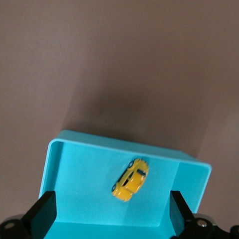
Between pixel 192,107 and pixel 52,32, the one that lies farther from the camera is pixel 192,107.
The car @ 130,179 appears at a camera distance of 423 millimetres.
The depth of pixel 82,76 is 397 millimetres.
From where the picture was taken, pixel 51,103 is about 395 millimetres away.
